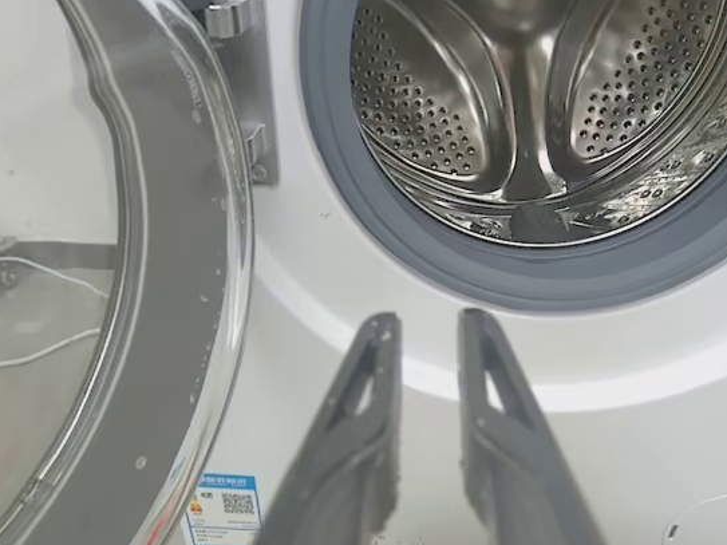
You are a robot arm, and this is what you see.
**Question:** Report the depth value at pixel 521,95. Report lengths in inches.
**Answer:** Approx. 30.6in

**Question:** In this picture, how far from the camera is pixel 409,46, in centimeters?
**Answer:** Approx. 76.0cm

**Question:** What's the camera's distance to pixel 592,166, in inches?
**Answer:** Approx. 31.6in

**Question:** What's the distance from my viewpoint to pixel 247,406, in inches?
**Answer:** Approx. 20.6in

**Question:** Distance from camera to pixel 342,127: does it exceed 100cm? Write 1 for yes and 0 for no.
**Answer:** 0

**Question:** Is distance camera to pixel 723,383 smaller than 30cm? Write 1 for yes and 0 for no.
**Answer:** 0

